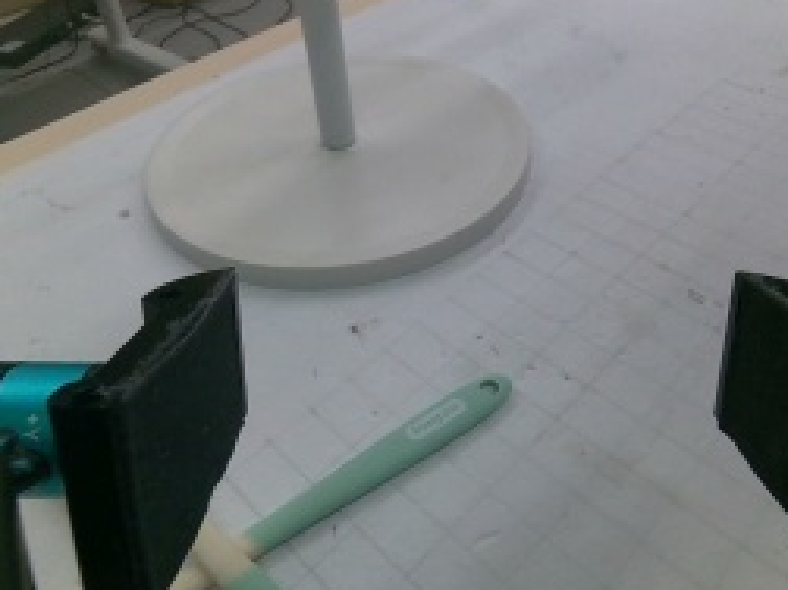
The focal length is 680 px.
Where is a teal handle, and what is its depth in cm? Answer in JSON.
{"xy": [472, 403], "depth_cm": 24.7}
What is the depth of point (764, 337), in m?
0.088
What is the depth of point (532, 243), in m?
0.320
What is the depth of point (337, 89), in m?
0.345
